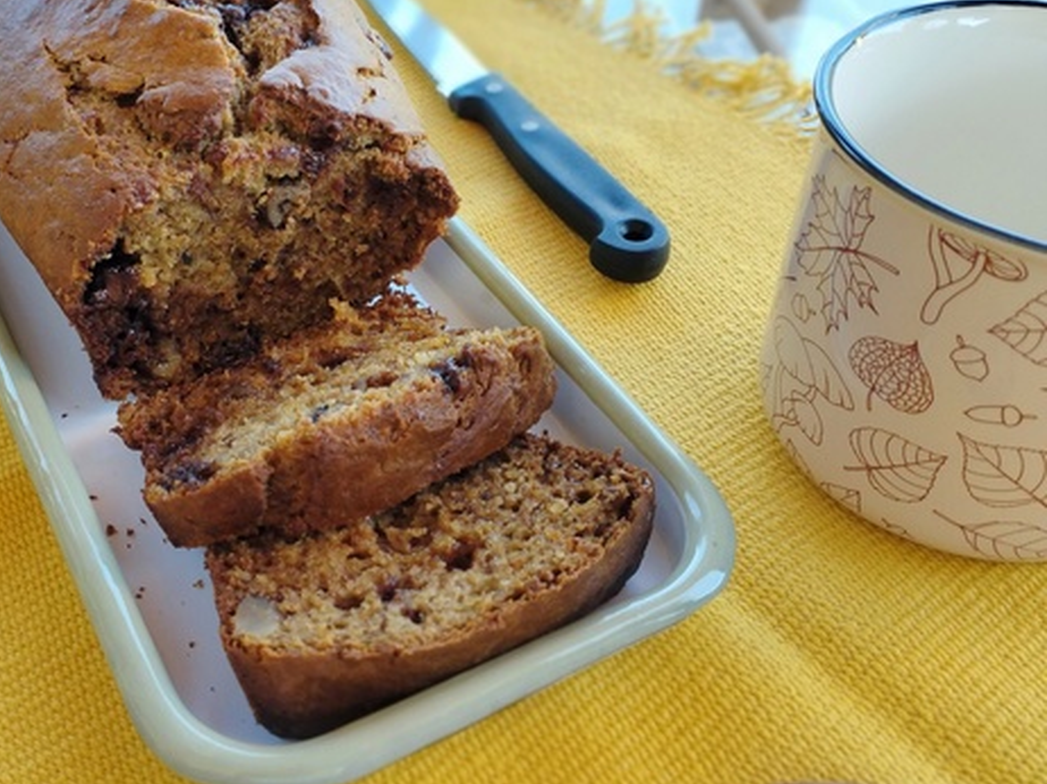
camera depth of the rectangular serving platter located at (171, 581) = 42.3cm
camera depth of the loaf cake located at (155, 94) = 44.4cm
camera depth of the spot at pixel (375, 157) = 45.3cm
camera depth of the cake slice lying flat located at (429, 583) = 40.2cm
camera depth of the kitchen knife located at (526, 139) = 55.4cm
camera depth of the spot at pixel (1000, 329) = 39.0cm
